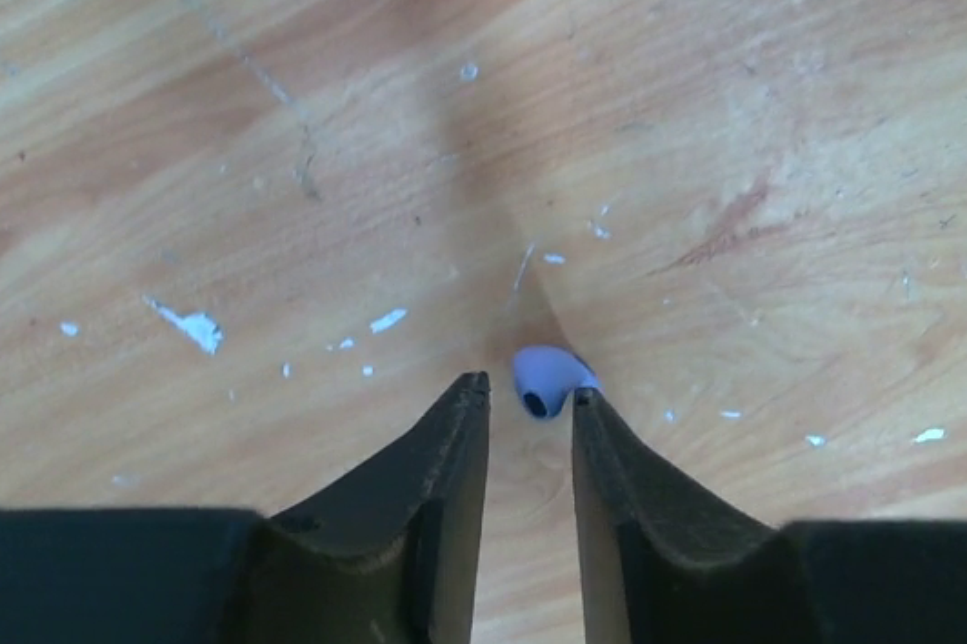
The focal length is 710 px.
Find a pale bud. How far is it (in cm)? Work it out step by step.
Pixel: (548, 377)
Edge pixels: (517, 393), (582, 361)
Apparent size = sqrt((582 - 517)^2 + (393 - 361)^2) = 72 px
Actual size ≈ 1.6 cm
Depth = focal length * actual size / apparent size = 710 * 1.6 / 72 = 15.8 cm
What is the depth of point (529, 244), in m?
0.14
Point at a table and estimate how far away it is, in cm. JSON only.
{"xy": [755, 139], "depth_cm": 13.6}
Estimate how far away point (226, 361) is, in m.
0.16
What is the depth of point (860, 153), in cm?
13.7
